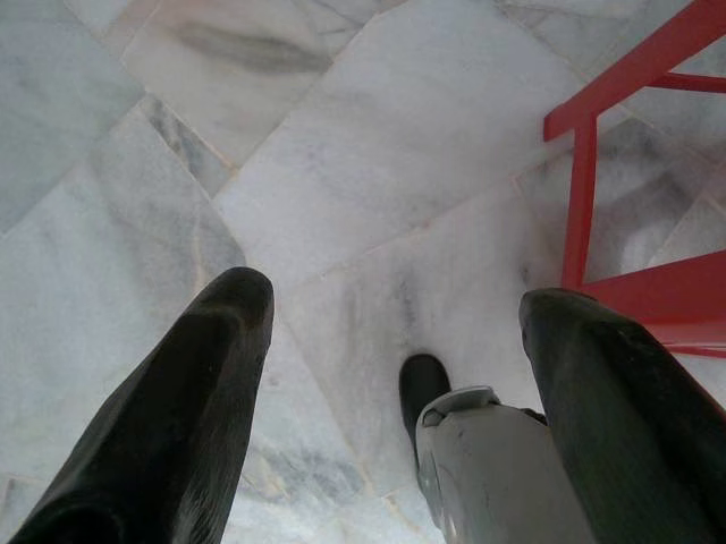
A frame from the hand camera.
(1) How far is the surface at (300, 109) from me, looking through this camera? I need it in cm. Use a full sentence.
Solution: The surface at (300, 109) sits 68.0 cm from the camera.
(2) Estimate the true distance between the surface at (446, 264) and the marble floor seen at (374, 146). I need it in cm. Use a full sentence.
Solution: The distance of the surface at (446, 264) from the marble floor seen at (374, 146) is about 19.9 cm.
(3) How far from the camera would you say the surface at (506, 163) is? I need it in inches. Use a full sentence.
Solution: The range from the camera to the surface at (506, 163) is 25.7 in.
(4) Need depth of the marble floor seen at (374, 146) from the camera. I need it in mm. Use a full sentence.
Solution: From where the picture was taken, the marble floor seen at (374, 146) is about 668 mm away.
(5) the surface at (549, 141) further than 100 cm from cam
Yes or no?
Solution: no
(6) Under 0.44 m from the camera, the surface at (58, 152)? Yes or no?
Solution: no
